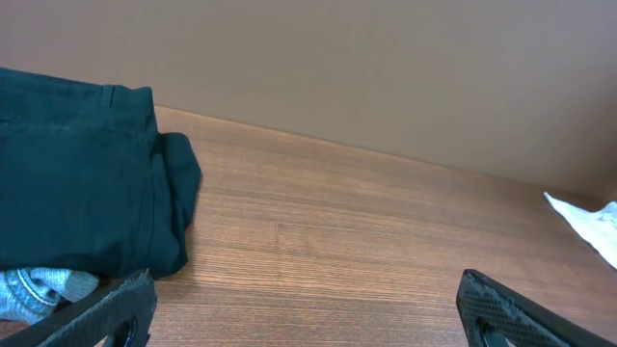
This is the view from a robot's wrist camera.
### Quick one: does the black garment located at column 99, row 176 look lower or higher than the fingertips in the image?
higher

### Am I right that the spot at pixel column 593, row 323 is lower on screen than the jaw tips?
yes

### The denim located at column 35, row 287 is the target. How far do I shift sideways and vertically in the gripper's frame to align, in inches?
left 6.9 inches, down 3.2 inches

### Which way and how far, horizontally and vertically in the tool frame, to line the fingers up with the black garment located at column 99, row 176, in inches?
left 6.9 inches, down 1.7 inches

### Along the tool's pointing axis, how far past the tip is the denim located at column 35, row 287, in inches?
approx. 3.0 inches

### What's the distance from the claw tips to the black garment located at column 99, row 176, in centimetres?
approx. 24.3 centimetres

